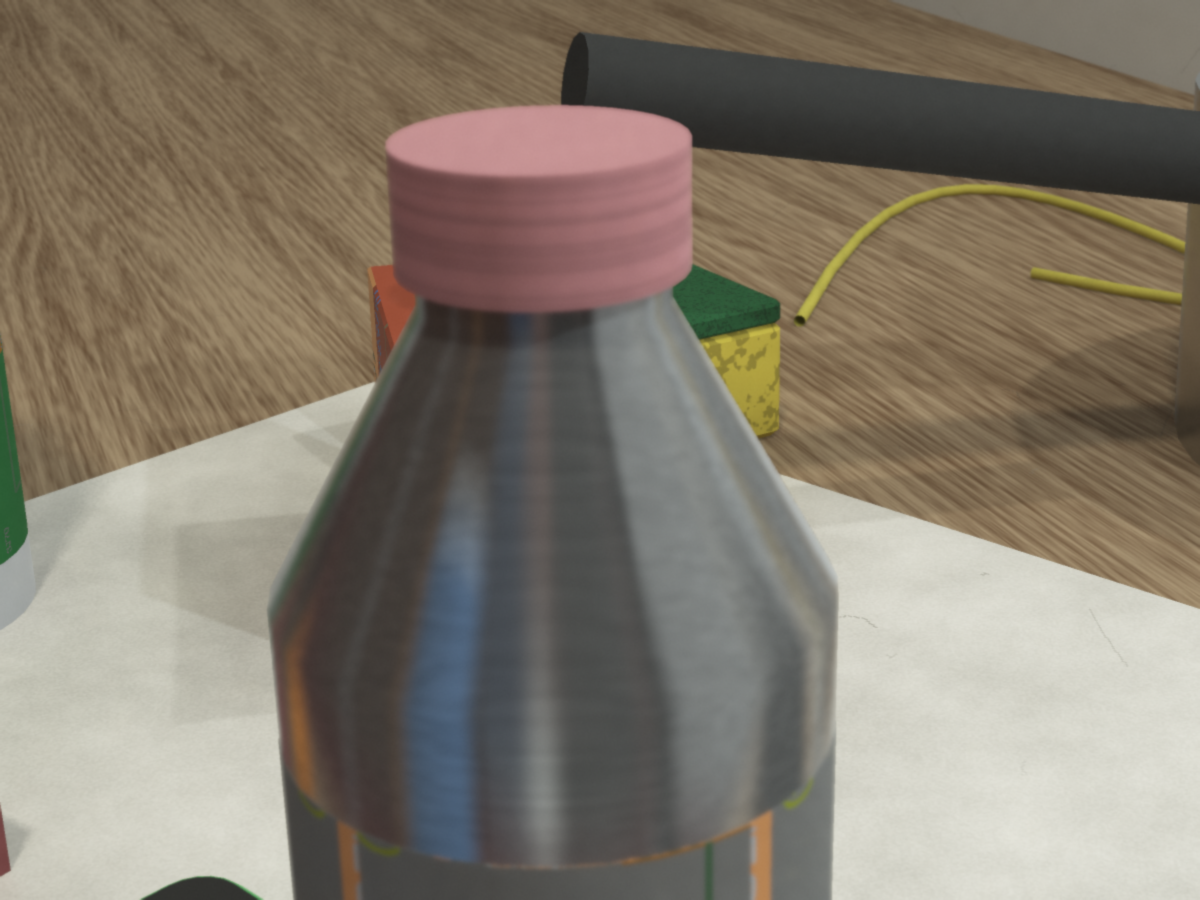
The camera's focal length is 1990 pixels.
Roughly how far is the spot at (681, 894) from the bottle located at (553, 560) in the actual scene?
3.6 cm.
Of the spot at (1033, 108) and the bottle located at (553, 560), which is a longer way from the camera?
The spot at (1033, 108).
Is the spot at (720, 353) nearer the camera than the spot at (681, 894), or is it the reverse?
The spot at (681, 894).
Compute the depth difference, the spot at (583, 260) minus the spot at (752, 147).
-25.8 cm.
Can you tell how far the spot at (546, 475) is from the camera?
18.9 cm.
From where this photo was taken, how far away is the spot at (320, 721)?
19.7 cm.
